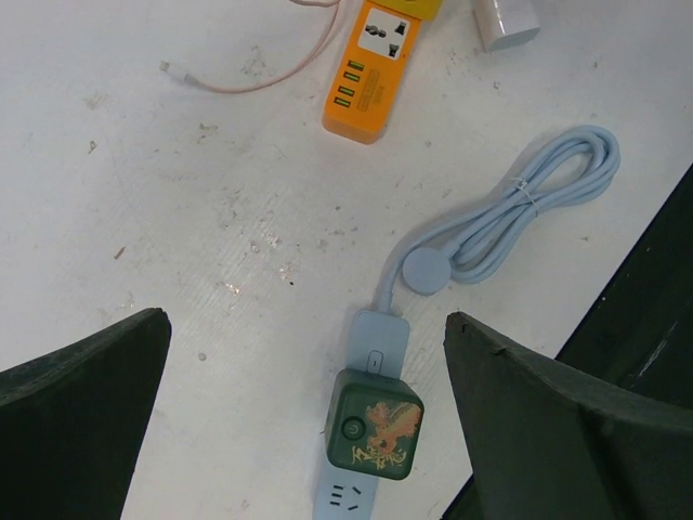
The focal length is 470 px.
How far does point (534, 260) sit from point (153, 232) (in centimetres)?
32.1

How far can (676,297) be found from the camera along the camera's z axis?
0.41 metres

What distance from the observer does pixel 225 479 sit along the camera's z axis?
378 millimetres

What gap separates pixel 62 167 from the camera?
1.239ft

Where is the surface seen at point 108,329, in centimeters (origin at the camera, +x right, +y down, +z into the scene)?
(-6.1, 1.8, 11.7)

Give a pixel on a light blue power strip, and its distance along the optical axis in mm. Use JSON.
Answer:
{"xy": [382, 336], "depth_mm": 364}

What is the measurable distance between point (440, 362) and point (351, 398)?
11.5cm

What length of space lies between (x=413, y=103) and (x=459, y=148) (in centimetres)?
5.5

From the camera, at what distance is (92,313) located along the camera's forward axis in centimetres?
37.5

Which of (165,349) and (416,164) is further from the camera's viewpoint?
(416,164)

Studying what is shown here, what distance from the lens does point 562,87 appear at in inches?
16.23

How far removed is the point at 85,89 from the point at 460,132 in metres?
0.32

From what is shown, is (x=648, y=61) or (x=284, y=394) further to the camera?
(x=648, y=61)

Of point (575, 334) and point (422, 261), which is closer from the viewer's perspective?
point (422, 261)

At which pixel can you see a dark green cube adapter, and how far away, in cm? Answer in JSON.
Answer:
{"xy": [374, 423], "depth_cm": 30.4}

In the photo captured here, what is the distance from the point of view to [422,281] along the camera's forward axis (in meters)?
0.36

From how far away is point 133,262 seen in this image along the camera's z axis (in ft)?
1.24

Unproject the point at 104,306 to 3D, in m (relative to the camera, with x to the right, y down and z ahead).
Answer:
(-0.200, 0.038, 0.376)

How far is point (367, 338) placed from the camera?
0.36 metres

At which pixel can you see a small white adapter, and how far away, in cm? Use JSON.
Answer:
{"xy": [506, 21], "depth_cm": 38.1}
